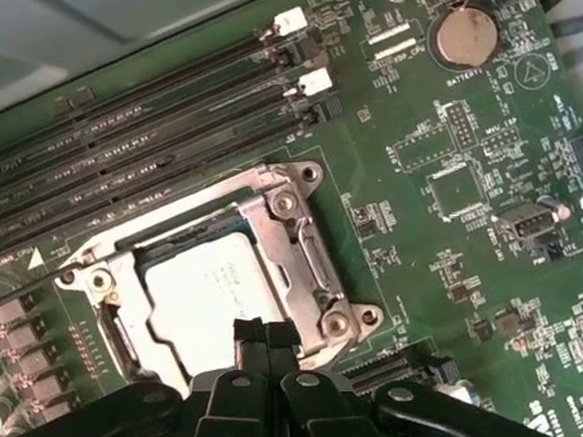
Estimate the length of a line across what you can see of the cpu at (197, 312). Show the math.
Physical size ≈ 4.4 cm
Endpoints: (155, 331), (267, 282)
Size in the image = √((267 − 155)² + (331 − 282)²) = 122 px
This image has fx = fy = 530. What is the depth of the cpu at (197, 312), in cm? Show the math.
Depth = focal length × physical size ÷ size in the image = 530 × 4.4 ÷ 122 = 19.1 cm
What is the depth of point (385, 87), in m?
0.19
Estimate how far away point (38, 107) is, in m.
0.19
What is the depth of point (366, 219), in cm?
19.1
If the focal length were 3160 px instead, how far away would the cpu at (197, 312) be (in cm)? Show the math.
Depth = focal length × physical size ÷ size in the image = 3160 × 4.4 ÷ 122 = 114.0 cm
